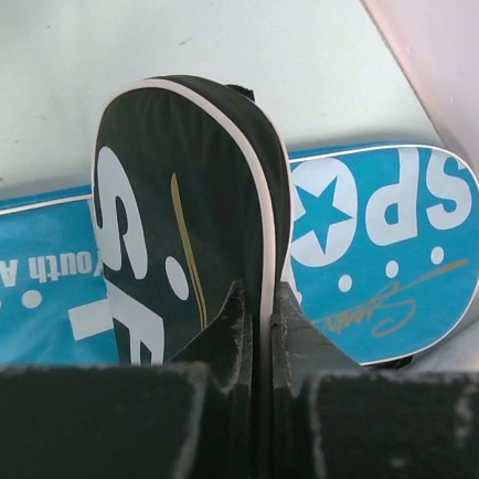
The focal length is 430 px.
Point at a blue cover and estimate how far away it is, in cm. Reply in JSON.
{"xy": [389, 215], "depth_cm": 45.8}
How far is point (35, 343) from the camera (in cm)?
29.6
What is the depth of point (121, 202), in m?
0.221
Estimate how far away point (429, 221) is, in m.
0.490
